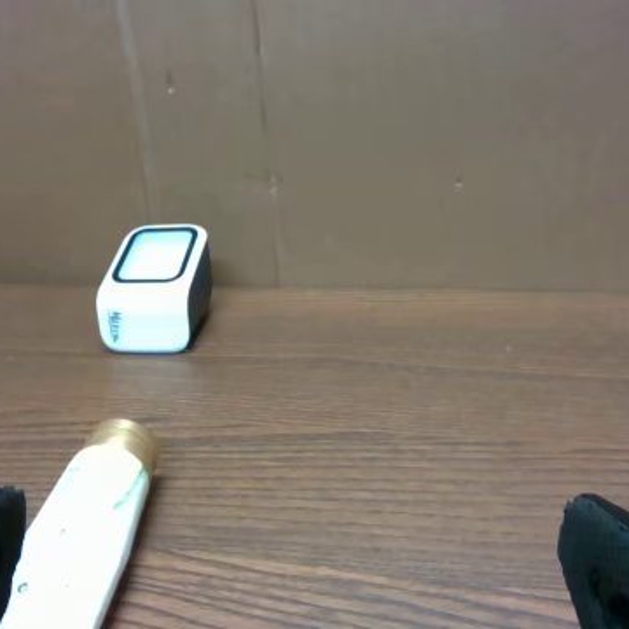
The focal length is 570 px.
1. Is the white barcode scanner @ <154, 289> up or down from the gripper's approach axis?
Down.
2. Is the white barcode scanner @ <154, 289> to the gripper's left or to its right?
Left.
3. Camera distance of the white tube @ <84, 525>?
Approx. 299 mm.
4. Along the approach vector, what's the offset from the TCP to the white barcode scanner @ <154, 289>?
Approx. 412 mm.
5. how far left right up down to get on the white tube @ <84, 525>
Left by 111 mm, down by 156 mm.
